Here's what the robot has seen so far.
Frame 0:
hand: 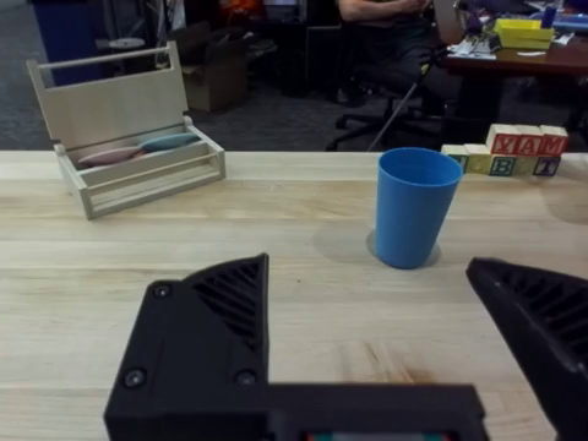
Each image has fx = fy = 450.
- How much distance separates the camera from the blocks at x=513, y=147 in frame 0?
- The blocks at x=513, y=147 in frame 0 lies at roughly 604 millimetres from the camera.
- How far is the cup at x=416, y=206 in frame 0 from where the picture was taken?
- Measured from the camera, the cup at x=416, y=206 in frame 0 is 403 millimetres away.
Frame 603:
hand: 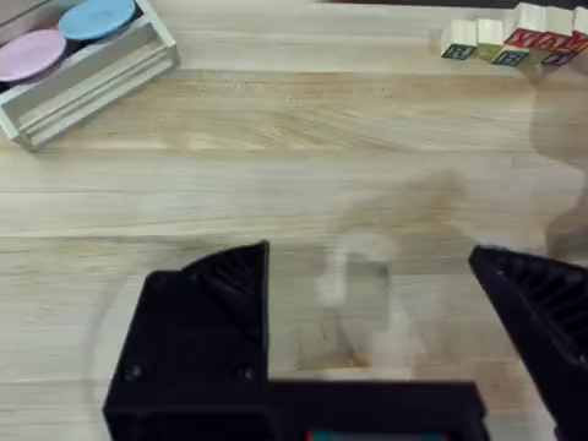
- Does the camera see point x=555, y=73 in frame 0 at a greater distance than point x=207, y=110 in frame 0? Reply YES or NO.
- NO.
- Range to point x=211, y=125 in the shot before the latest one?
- Judging by eye, point x=211, y=125 in the shot before the latest one is 3016 millimetres from the camera.
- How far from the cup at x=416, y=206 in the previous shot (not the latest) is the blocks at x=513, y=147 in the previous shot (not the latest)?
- As the crow flies, the blocks at x=513, y=147 in the previous shot (not the latest) to the cup at x=416, y=206 in the previous shot (not the latest) is 282 millimetres.
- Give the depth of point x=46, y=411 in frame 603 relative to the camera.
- The camera is separated from point x=46, y=411 in frame 603 by 404 millimetres.
